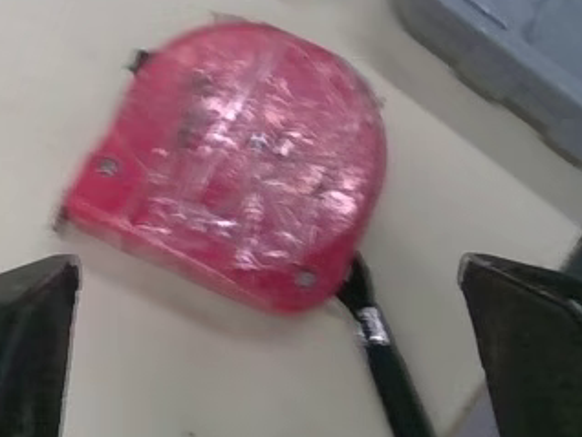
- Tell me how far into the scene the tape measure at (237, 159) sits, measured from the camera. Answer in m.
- 0.144 m
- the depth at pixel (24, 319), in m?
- 0.073 m
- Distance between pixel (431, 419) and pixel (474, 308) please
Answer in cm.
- 5.9 cm
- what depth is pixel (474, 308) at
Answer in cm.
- 10.7 cm
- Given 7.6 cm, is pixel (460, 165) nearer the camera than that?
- Nope
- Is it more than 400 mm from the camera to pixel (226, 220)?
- Nope
